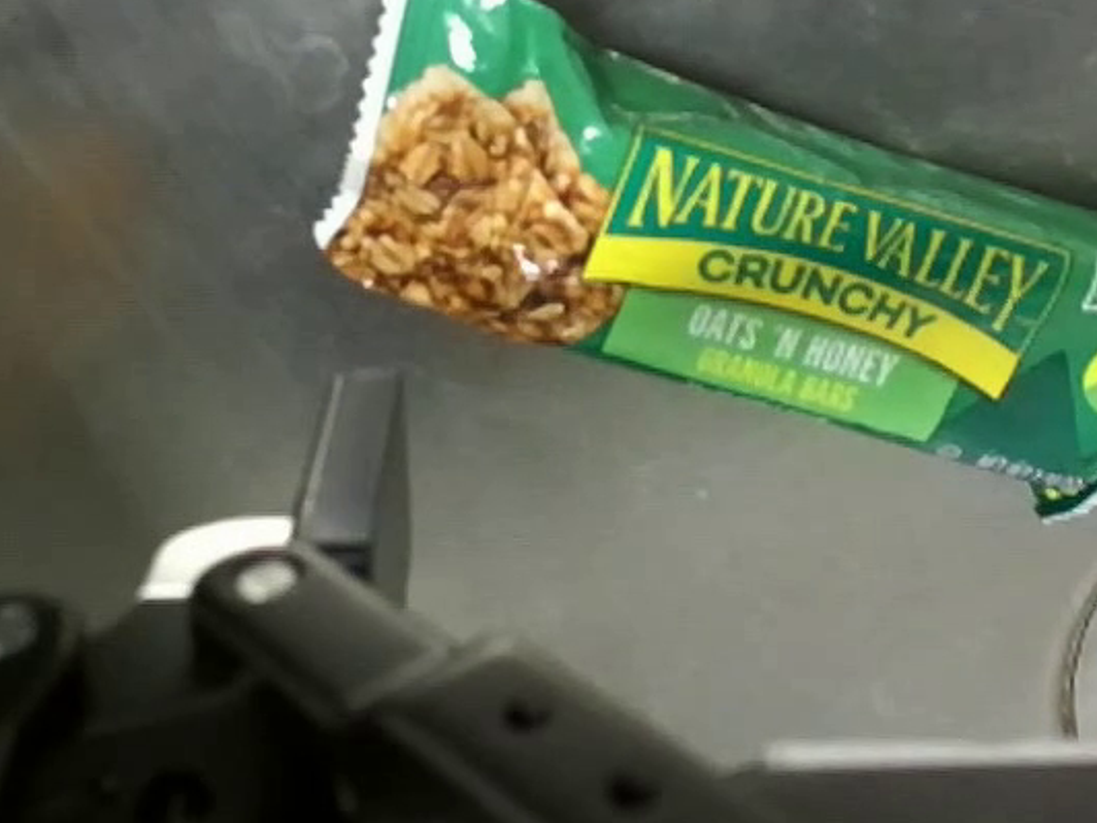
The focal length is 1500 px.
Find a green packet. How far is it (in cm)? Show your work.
Pixel: (582, 201)
Opposite edges: (745, 395), (828, 131)
Apparent size = sqrt((828 - 745)^2 + (395 - 131)^2) = 277 px
Physical size ≈ 4.1 cm
Depth = focal length * physical size / apparent size = 1500 * 4.1 / 277 = 22.2 cm
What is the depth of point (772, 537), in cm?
26.5
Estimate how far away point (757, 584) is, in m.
0.270
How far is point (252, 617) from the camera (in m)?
0.107
